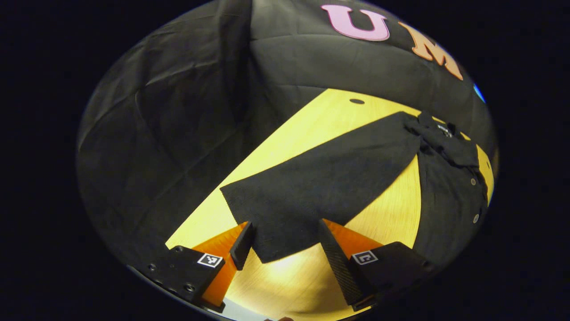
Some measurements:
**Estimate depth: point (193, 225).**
12.9 cm

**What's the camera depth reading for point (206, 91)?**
38.4 cm

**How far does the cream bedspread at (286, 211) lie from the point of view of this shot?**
I'd need a view that shows the cream bedspread, and this one doesn't.

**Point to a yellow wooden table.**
(303, 133)

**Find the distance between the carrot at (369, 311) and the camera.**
I can't tell, because I don't see any carrot.

